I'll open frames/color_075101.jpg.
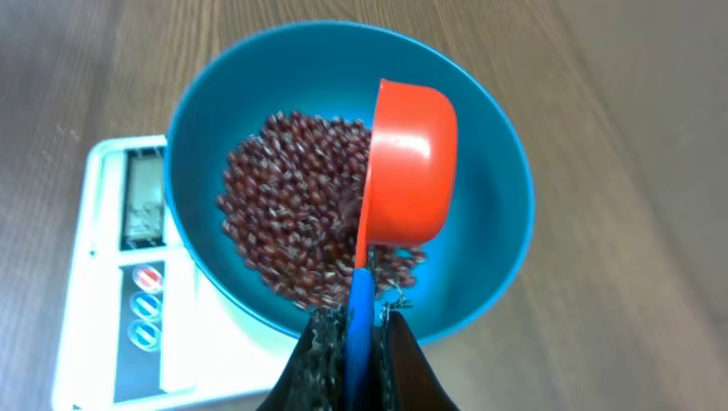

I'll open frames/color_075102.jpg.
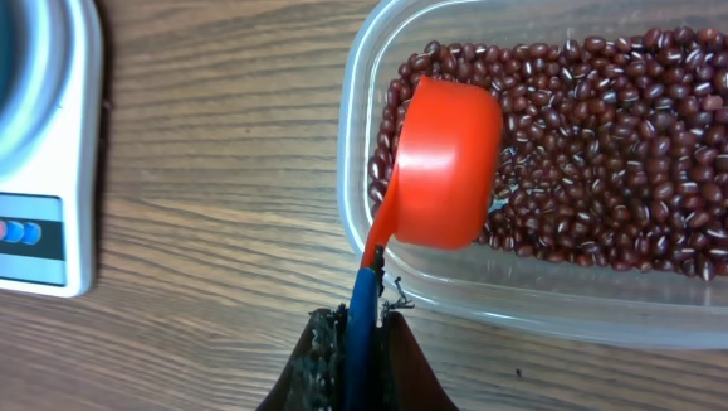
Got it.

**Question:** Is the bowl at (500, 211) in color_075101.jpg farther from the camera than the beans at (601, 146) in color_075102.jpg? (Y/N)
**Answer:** Y

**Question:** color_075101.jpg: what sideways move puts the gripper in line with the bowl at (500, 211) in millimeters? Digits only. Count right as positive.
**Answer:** 65

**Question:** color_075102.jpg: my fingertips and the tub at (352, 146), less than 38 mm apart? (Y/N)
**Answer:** N

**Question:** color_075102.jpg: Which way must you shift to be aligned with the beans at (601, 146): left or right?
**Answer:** right

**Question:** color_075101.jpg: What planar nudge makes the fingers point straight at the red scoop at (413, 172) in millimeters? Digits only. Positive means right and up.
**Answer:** 13, 18

